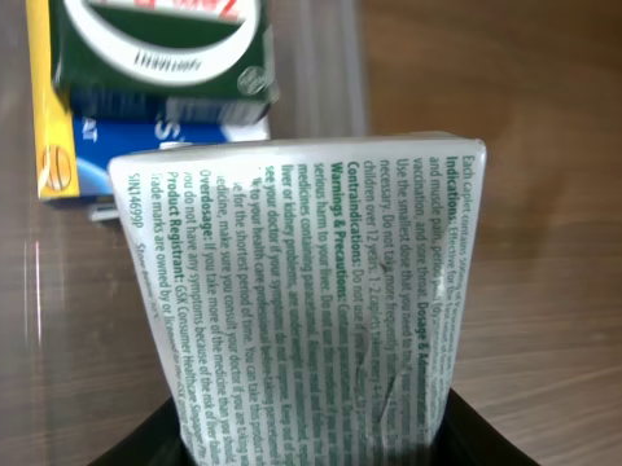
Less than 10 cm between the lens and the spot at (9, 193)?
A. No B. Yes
A. No
